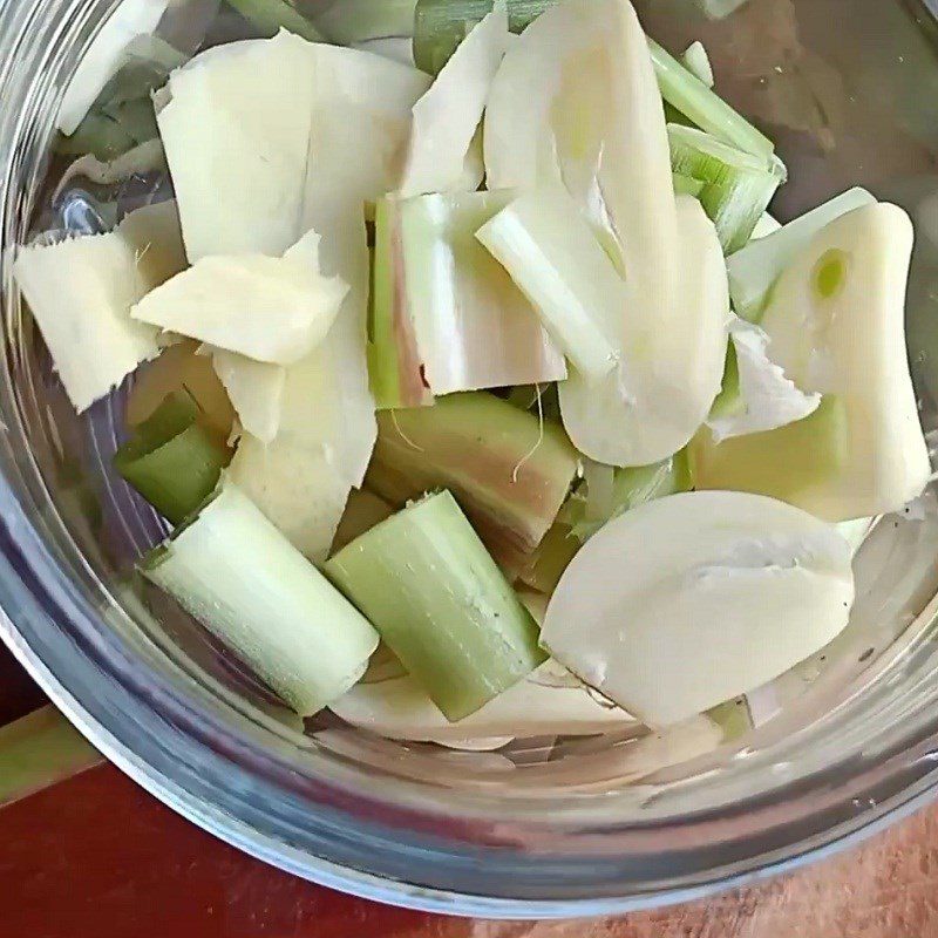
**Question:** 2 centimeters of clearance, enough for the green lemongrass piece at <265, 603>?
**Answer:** yes

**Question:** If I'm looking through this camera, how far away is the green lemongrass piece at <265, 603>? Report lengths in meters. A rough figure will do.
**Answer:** 0.16 meters

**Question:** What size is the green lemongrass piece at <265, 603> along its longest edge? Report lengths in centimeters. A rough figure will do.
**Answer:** 2 centimeters

